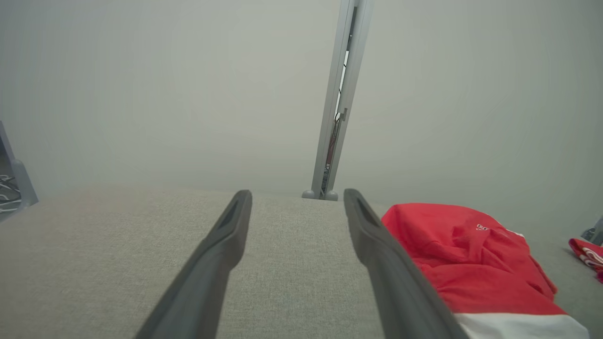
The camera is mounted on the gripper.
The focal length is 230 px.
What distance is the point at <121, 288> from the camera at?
21.5 cm
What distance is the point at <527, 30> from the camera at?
52.8 cm
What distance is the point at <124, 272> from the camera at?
23.2 cm
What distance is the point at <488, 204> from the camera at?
74.4 cm
